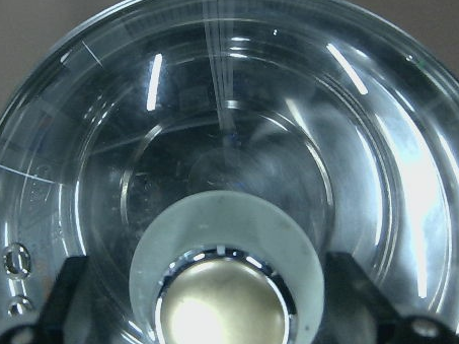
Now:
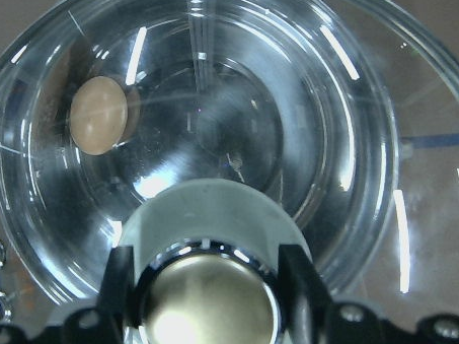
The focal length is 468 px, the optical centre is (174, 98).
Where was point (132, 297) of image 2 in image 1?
moved
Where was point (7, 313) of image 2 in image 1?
out of view
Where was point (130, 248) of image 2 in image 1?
moved
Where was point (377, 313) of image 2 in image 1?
on the gripper
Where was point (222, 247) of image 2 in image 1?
moved
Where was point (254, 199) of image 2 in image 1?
moved
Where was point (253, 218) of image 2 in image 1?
moved
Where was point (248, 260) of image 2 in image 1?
moved
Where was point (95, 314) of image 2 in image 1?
on the gripper
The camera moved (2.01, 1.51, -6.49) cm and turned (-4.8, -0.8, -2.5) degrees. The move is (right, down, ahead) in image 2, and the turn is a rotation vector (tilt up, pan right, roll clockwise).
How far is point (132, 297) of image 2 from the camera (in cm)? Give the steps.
Match in image 1: it moved, so can't triangulate
Estimated depth: about 14.2 cm
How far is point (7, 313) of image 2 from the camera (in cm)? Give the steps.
Match in image 1: out of view, so can't triangulate
Estimated depth: about 22.0 cm
